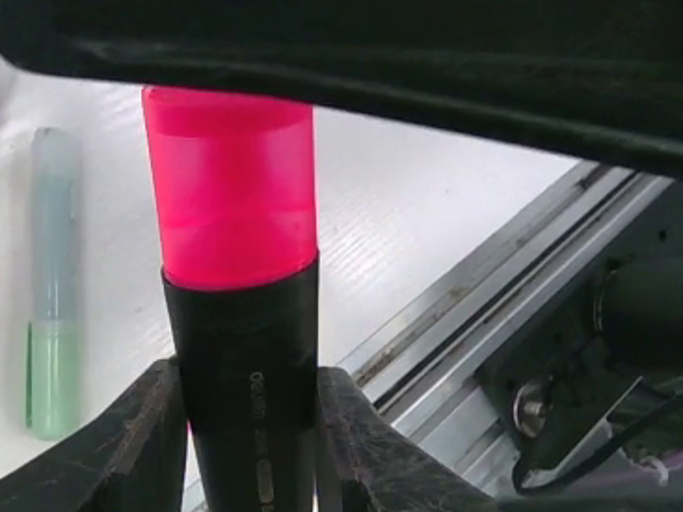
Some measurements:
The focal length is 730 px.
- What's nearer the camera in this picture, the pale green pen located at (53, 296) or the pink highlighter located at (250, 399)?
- The pink highlighter.
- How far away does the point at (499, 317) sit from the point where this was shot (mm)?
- ~386 mm.
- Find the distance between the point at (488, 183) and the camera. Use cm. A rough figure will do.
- ~39 cm.
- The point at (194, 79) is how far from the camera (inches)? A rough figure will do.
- ~3 in.
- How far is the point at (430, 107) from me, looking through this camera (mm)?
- ~73 mm.
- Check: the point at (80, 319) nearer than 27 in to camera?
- Yes.
